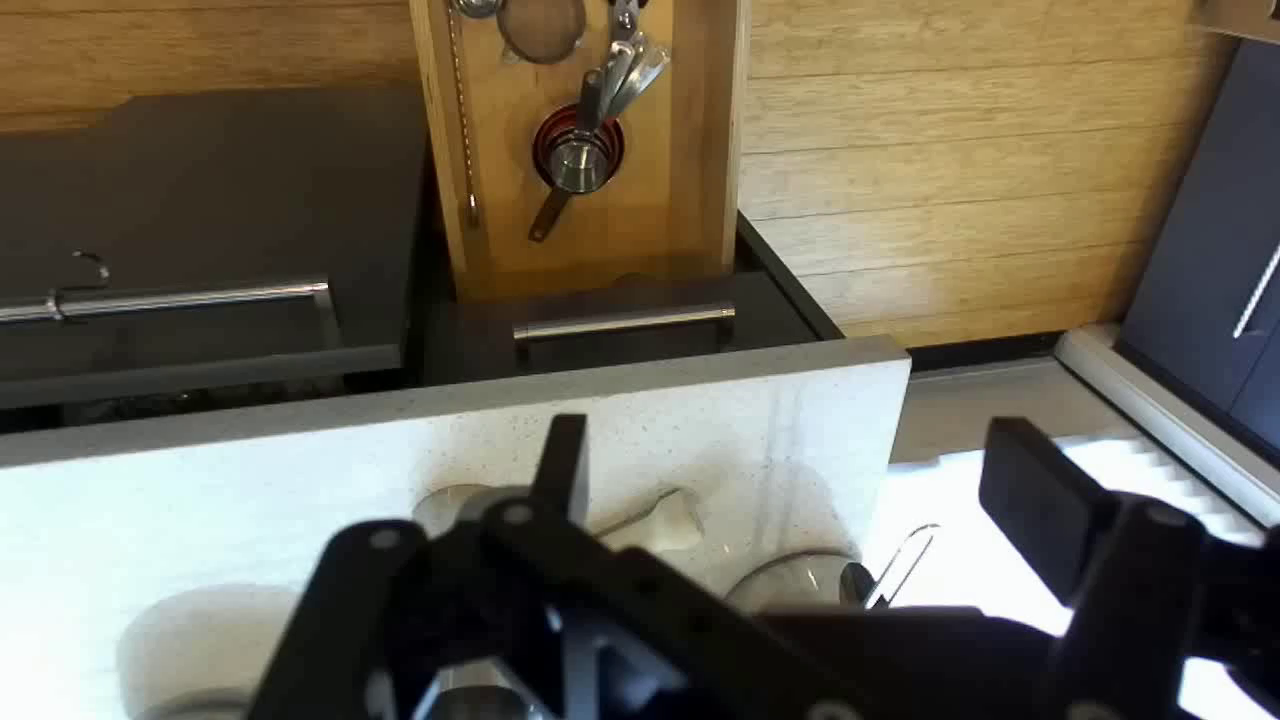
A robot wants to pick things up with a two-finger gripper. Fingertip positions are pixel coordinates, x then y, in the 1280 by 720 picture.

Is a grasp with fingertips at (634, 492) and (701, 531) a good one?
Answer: Yes

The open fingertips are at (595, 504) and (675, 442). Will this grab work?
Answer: No

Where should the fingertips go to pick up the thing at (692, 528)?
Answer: [[645, 535], [697, 482]]

